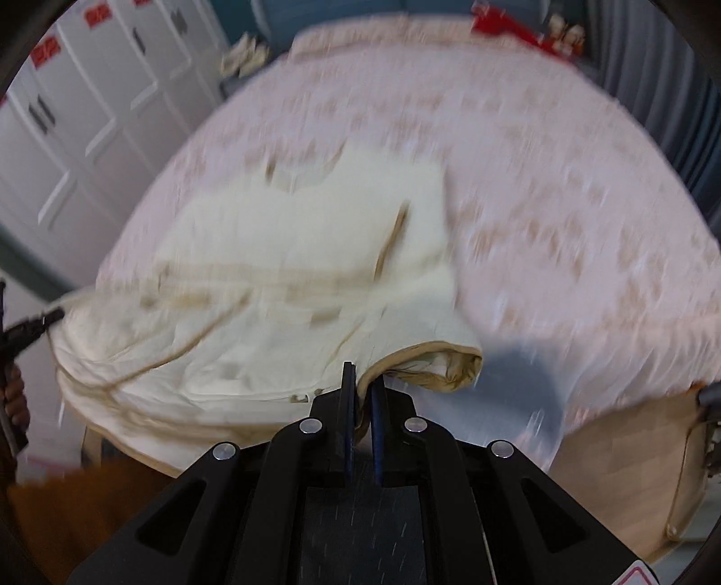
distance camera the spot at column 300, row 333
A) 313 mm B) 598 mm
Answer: A) 313 mm
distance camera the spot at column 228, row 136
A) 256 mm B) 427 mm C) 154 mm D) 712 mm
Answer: D) 712 mm
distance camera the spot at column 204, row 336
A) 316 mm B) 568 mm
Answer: A) 316 mm
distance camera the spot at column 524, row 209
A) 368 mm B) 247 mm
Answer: A) 368 mm
